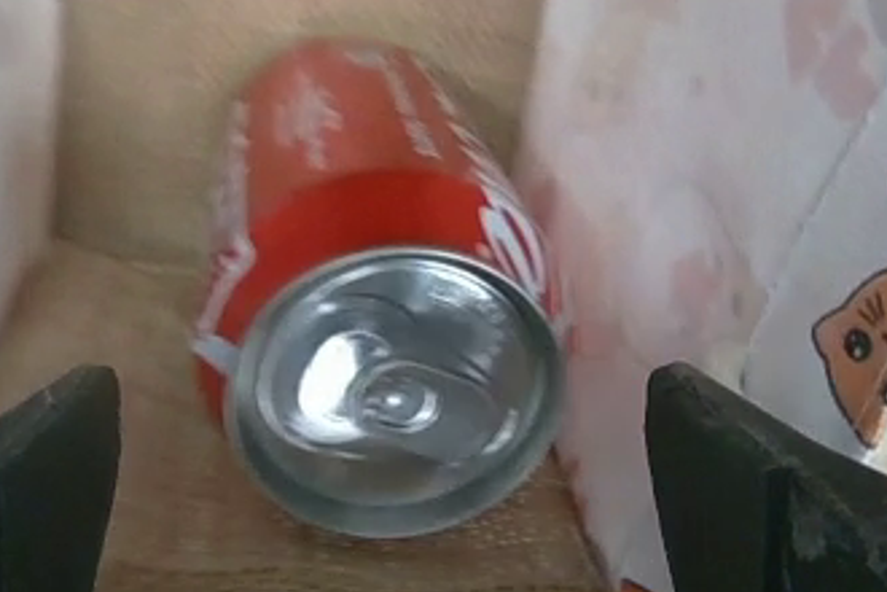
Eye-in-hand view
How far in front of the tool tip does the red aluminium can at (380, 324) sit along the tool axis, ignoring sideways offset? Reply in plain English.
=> Measured along the approach axis, the fingertips are short of the red aluminium can at (380, 324) by 1.3 cm.
